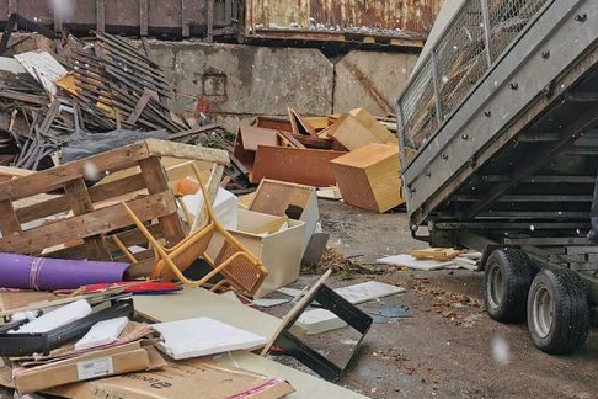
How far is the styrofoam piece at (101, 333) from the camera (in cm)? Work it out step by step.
Endpoints: (74, 348), (128, 319)
Physical size ≈ 28.8 cm
Size in pixels = √((128 - 74)² + (348 - 319)²) = 61 px
Focal length ≈ 790 px
Depth = focal length · physical size / size in pixels = 790 · 28.8 / 61 = 373.0 cm
